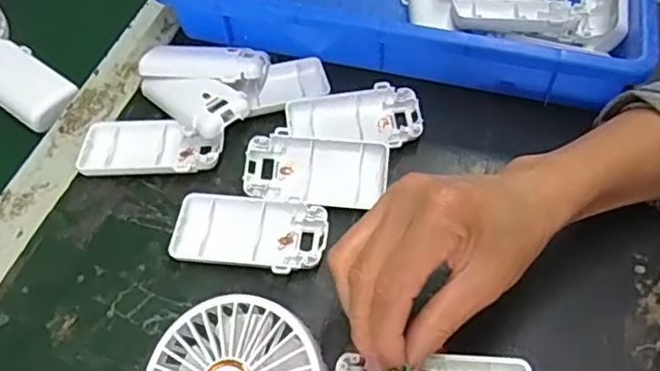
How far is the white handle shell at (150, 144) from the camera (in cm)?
42.8
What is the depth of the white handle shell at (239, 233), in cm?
38.9
